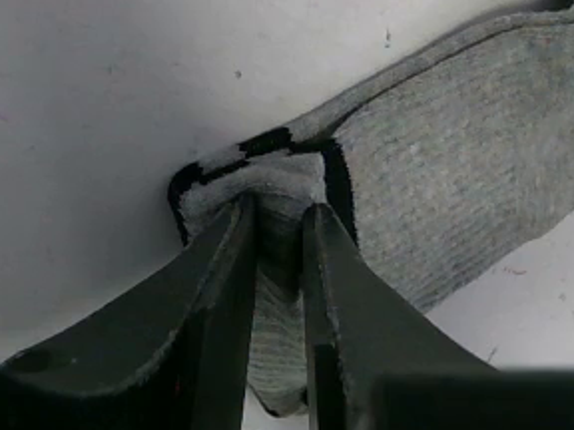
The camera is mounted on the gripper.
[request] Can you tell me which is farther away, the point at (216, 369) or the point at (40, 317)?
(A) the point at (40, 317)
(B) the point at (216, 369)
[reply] A
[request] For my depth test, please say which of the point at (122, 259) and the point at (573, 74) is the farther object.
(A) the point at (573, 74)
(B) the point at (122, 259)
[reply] A
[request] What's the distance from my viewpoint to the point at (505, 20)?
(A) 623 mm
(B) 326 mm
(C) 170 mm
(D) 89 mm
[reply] C
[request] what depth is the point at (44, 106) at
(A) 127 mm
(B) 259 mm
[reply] A
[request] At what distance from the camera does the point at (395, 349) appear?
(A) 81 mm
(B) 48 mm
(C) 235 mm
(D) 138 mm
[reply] A
